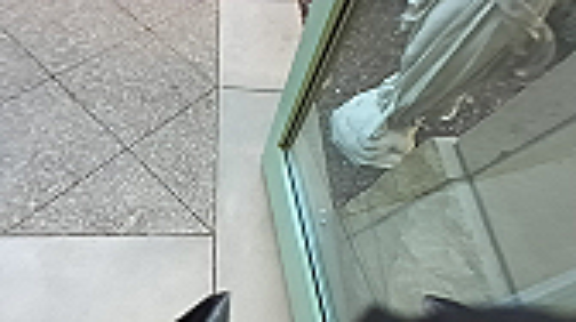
Q1. Along the viewing direction, how far away is the surface at (183, 101)?
A: 247.2 centimeters
B: 133.8 centimeters
A1. B

Q2. how far is it the surface at (118, 179) to the surface at (183, 101)
A: 28.4 centimeters
B: 43.6 centimeters
A2. B

Q3. Does the camera see the surface at (437, 306) from a shorter distance than the surface at (258, 59)?
A: No
B: Yes
A3. B

Q4. Give the 3D distance separating the surface at (238, 183) and the surface at (255, 279).
A: 71.5 centimeters
B: 36.3 centimeters
A4. B

Q5. Guess how far the surface at (145, 231) is from the lens.
A: 12.0 centimeters
B: 24.4 centimeters
C: 49.9 centimeters
D: 101.9 centimeters
A5. D

